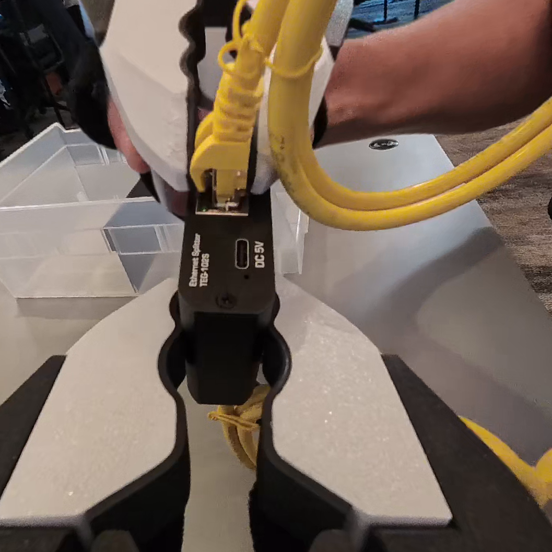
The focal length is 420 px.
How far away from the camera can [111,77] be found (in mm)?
117

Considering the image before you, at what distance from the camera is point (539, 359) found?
0.284 m

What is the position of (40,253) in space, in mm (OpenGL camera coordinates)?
(-204, 17, -342)

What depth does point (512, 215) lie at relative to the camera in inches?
66.50

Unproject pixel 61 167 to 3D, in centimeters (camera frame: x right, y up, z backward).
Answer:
(-25.5, 12.4, -47.9)

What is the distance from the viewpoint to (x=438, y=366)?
284mm

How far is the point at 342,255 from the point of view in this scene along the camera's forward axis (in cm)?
39.5

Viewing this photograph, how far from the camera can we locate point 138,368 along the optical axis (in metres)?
0.086

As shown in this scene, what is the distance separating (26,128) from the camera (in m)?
3.094

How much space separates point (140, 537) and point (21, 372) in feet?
1.002

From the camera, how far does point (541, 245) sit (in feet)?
4.998

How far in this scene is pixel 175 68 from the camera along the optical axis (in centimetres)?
11.4

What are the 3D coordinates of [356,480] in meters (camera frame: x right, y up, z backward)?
(0.012, -0.033, -0.066)
